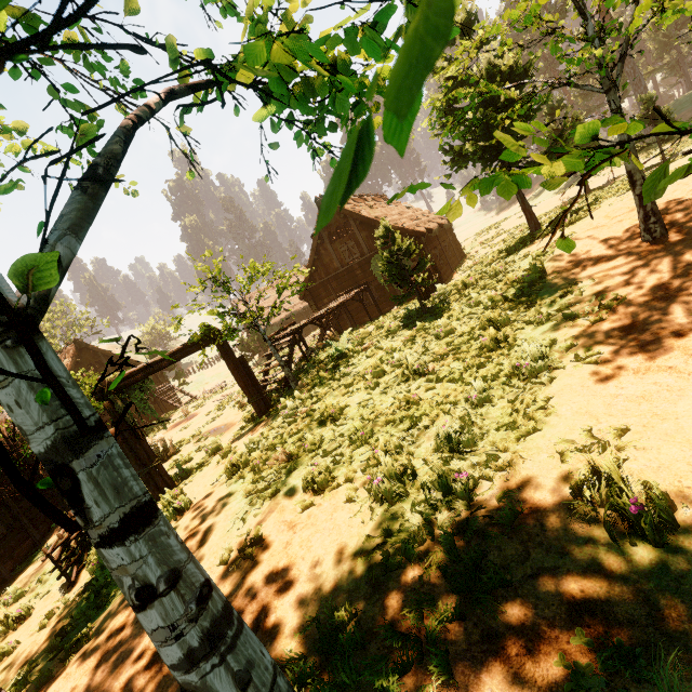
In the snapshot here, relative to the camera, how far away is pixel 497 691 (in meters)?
2.35

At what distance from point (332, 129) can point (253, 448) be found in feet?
24.4

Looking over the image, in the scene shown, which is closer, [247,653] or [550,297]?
[247,653]

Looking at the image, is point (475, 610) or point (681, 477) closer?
point (475, 610)

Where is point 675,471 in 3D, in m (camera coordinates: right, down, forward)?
(3.09, 1.18, 3.24)

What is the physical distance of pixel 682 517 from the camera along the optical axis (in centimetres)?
283

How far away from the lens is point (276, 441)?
829cm

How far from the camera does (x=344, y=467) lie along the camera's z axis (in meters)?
6.10

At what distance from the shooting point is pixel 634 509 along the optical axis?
109 inches

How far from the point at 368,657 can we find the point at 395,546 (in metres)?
1.18

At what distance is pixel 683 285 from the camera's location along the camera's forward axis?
236 inches

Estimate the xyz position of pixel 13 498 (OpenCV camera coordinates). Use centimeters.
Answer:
(-1156, 532, 1203)

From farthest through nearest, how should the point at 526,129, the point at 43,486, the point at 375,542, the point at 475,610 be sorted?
the point at 375,542 → the point at 475,610 → the point at 526,129 → the point at 43,486

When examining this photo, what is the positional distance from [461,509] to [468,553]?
2.26ft

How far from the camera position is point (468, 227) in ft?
206

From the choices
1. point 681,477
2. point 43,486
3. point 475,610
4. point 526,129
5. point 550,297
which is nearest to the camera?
point 43,486

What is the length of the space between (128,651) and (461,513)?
15.3 feet

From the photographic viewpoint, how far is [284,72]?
2.67 m

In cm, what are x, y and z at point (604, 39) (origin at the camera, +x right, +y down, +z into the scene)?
(527, -623, 704)

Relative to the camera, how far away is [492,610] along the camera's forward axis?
9.21 feet

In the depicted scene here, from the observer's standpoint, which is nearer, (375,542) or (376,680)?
(376,680)

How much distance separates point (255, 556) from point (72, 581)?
6122 millimetres

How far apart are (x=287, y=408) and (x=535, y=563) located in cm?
789
